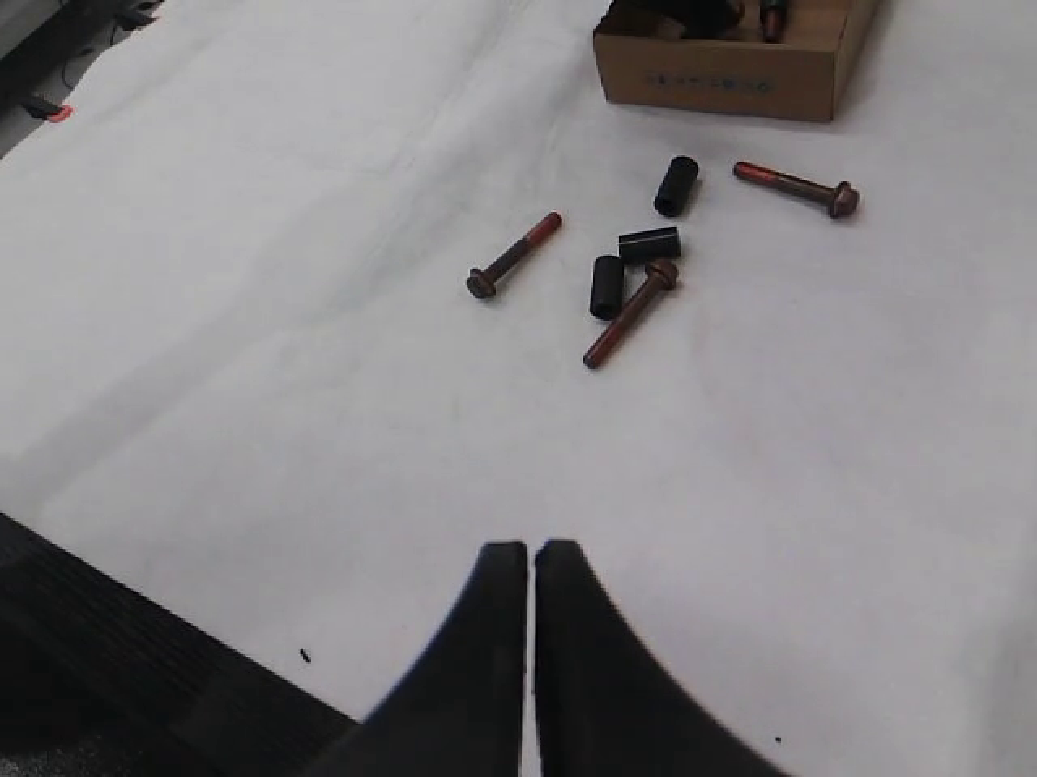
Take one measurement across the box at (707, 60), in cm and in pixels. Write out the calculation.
Actual span ≈ 15.9 cm
Edges: (597, 60), (854, 60)
Span in pixels = 854 - 597 = 257 px
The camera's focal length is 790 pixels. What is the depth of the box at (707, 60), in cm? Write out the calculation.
Depth = focal length * actual span / span in pixels = 790 * 15.9 / 257 = 48.9 cm
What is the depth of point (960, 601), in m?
0.33
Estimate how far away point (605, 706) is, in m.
0.07
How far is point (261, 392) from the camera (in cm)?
49.1
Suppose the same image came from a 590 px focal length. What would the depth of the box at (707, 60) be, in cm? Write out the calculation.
Depth = focal length * actual span / span in pixels = 590 * 15.9 / 257 = 36.5 cm
